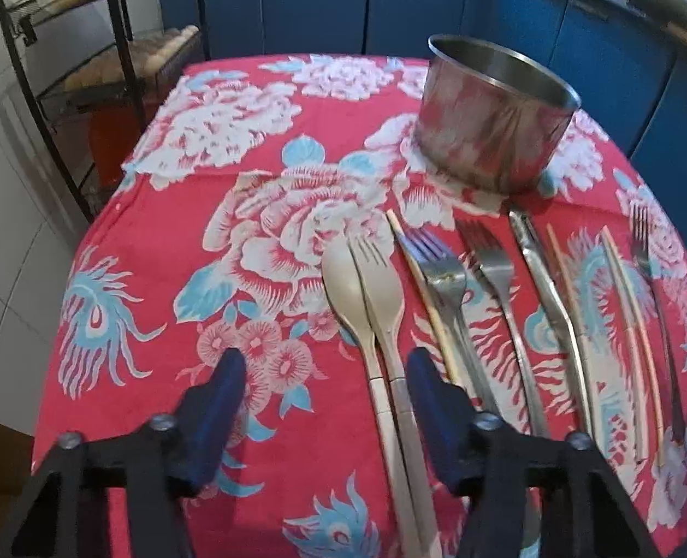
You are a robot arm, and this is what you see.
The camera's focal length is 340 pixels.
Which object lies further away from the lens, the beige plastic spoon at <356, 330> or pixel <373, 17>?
pixel <373, 17>

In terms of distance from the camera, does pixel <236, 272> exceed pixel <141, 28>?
no

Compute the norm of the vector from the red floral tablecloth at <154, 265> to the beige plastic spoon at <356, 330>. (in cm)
11.6 cm

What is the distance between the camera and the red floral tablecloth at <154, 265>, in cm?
16.6 cm

